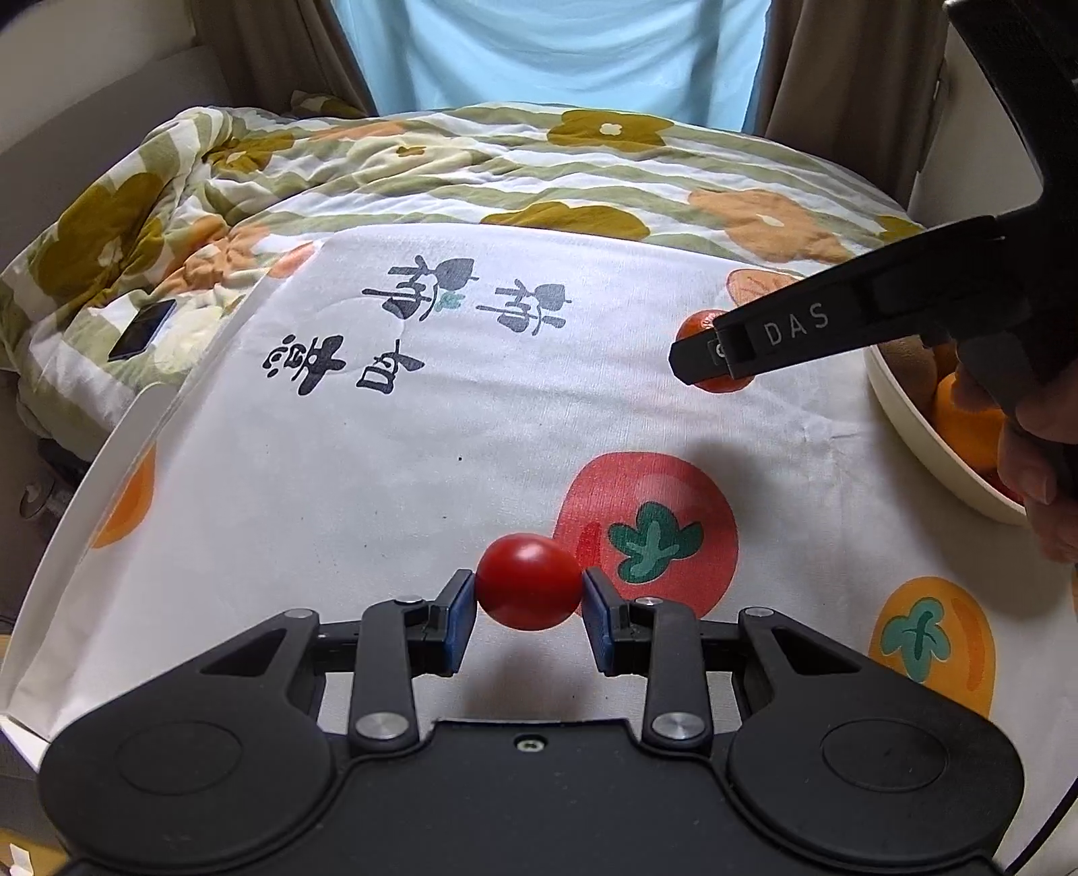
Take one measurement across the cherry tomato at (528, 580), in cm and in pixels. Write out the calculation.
Actual span ≈ 2.8 cm
Edges: (528, 534), (528, 631)
Span in the image = 631 − 534 = 97 px
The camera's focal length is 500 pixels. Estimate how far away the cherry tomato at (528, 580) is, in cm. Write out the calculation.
Depth = focal length × actual span ÷ span in the image = 500 × 2.8 ÷ 97 = 14.4 cm
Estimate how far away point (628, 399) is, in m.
0.239
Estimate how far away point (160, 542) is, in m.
0.191
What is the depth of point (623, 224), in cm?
67.3
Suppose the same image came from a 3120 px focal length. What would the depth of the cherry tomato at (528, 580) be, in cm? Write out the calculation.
Depth = focal length × actual span ÷ span in the image = 3120 × 2.8 ÷ 97 = 90.1 cm
